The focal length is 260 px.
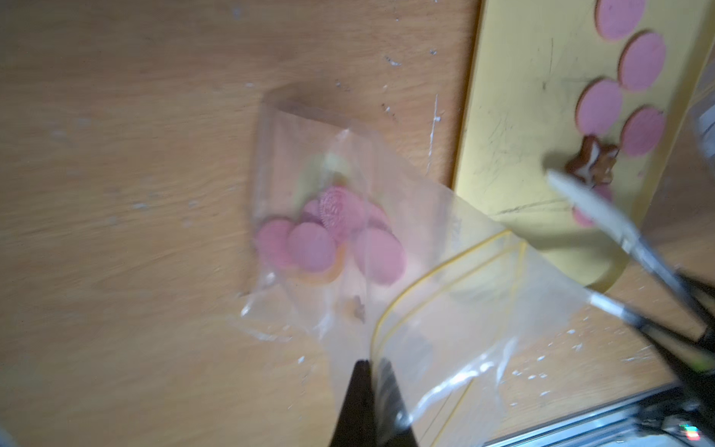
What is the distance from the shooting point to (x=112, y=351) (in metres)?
0.24

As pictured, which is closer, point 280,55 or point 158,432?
point 280,55

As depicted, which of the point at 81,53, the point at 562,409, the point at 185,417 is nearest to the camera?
the point at 81,53

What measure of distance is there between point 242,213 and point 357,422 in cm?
18.8

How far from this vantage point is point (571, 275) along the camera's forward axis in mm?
289

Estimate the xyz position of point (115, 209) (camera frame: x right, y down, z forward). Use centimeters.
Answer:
(-18.5, -1.0, 20.4)

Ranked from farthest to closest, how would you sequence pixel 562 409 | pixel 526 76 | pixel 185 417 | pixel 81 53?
pixel 562 409
pixel 185 417
pixel 526 76
pixel 81 53

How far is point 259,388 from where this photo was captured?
0.27 m

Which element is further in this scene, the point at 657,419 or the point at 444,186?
the point at 657,419

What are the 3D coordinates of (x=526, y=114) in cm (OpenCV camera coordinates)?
(15.2, -9.1, 22.5)

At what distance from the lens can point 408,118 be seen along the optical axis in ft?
0.70

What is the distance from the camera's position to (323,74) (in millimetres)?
196

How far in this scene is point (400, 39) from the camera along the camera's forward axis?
196 mm

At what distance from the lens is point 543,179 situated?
247 millimetres

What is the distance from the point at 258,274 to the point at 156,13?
0.611ft

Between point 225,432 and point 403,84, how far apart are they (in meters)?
0.38

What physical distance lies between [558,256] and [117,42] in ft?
1.38

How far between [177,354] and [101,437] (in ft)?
0.40

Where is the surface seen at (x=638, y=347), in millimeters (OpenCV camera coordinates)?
(404, 167, 350)

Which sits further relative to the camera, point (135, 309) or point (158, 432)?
point (158, 432)

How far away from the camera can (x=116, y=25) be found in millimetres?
172

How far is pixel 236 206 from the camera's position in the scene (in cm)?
21.6

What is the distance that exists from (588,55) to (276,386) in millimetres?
421
